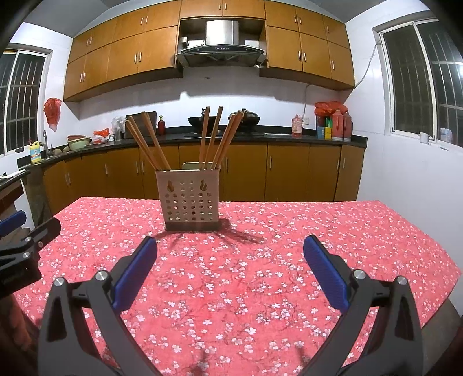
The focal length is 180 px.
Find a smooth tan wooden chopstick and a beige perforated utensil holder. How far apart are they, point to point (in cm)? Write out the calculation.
Smooth tan wooden chopstick: pixel (134, 130), depth ≈ 27.9 cm
Beige perforated utensil holder: pixel (188, 193), depth ≈ 35.9 cm
Difference in the image plane ≈ 14.9 cm
Depth difference = 35.9 − 27.9 = 8.0 cm
Total distance = √(difference in the image plane² + depth difference²) = √(14.9² + 8.0²) = 16.9 cm
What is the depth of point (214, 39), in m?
1.32
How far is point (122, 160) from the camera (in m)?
1.42
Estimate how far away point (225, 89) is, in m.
1.79
